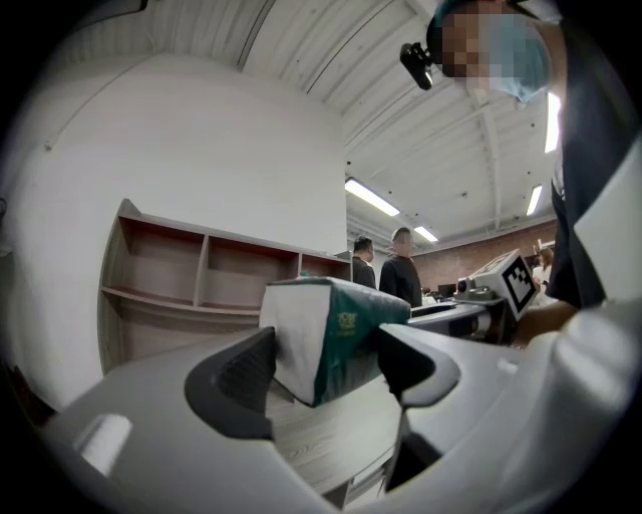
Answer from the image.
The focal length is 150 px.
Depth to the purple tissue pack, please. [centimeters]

The camera can't see the purple tissue pack from here.

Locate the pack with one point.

(335, 336)

